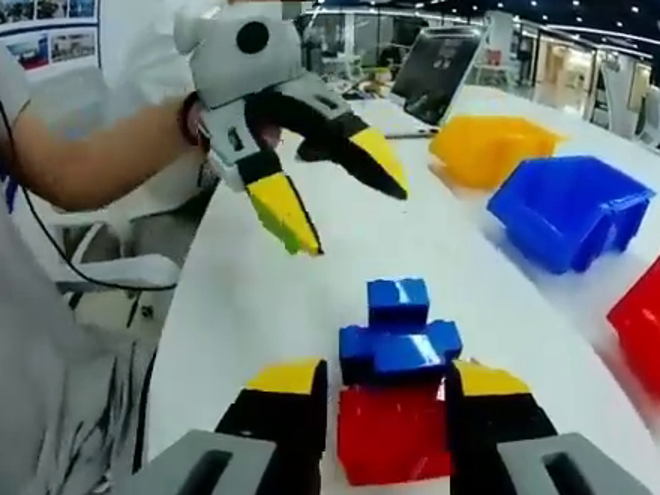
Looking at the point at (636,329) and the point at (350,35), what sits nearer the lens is the point at (636,329).
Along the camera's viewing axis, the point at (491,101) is 38.4 inches out.
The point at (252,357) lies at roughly 8.2 inches from the camera.
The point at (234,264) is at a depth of 11.6 inches.
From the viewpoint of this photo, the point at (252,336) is 8.8 inches away.
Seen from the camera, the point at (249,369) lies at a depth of 7.9 inches.
